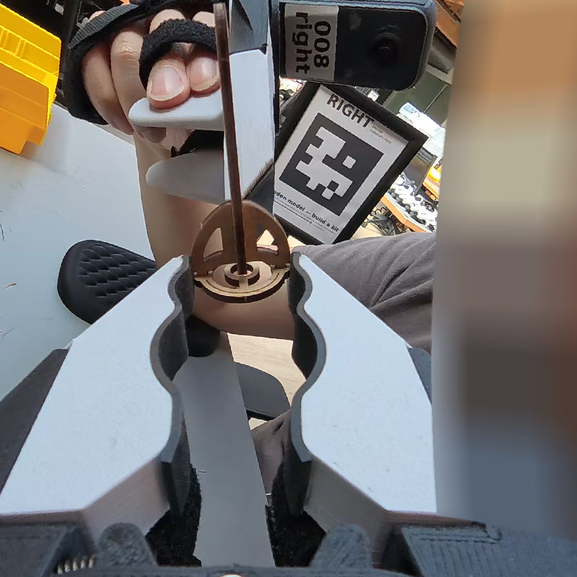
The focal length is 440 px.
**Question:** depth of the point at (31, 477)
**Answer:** about 6.4 cm

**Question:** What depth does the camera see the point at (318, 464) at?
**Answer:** about 7.0 cm

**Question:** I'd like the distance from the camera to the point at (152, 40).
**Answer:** about 17.4 cm

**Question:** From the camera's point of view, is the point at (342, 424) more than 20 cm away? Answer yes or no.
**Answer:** no

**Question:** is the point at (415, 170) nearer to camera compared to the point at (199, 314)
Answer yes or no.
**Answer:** no

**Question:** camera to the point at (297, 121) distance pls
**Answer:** about 86.5 cm

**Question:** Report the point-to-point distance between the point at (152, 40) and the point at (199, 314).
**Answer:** about 33.0 cm

